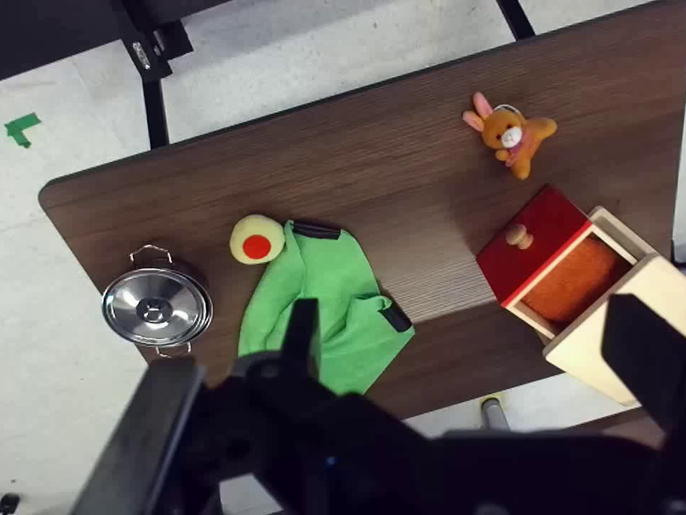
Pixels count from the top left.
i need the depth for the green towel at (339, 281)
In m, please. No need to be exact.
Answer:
about 0.59 metres
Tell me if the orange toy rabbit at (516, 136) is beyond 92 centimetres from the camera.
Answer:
no
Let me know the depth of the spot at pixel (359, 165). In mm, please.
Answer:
about 519 millimetres
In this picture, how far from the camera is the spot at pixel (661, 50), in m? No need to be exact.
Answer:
about 0.48 metres
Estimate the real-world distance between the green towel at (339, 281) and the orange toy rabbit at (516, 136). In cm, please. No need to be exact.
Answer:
about 24 centimetres
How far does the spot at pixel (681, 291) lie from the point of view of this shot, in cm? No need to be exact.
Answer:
about 50 centimetres
